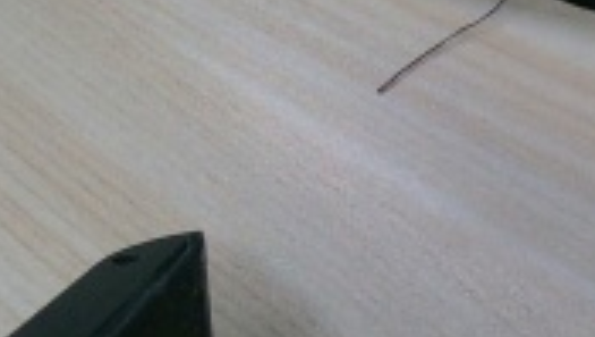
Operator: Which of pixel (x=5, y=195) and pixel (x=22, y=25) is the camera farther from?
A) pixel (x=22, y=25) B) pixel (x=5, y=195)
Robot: A) pixel (x=22, y=25)
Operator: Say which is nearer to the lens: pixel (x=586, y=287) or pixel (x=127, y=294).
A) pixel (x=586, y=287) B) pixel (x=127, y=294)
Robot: B) pixel (x=127, y=294)
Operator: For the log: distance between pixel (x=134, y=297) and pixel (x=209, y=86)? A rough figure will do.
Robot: 7 cm.
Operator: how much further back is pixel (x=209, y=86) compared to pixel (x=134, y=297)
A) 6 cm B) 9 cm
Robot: A) 6 cm
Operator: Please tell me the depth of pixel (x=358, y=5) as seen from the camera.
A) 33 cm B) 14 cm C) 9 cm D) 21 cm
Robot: B) 14 cm
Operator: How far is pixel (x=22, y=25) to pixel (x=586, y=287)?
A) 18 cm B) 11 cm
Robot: B) 11 cm
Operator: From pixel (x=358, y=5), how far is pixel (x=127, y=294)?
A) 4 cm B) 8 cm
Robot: B) 8 cm
